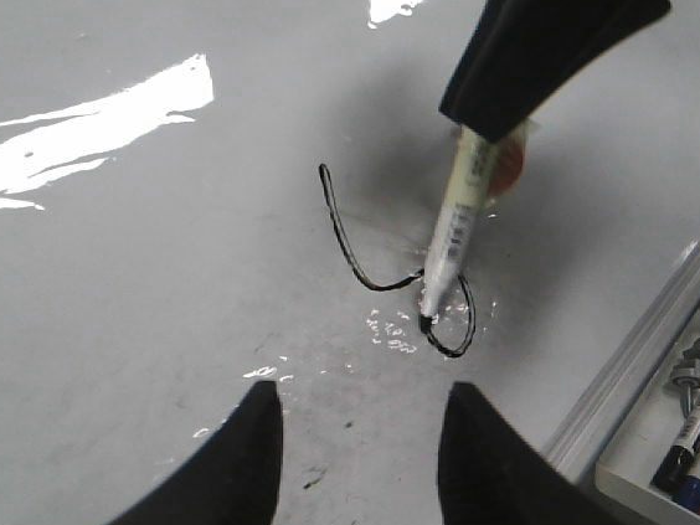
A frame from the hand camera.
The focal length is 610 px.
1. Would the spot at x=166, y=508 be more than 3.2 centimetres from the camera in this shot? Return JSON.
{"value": true}
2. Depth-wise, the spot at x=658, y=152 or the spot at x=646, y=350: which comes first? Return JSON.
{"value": "spot at x=646, y=350"}
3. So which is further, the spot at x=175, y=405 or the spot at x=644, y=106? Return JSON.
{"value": "spot at x=644, y=106"}
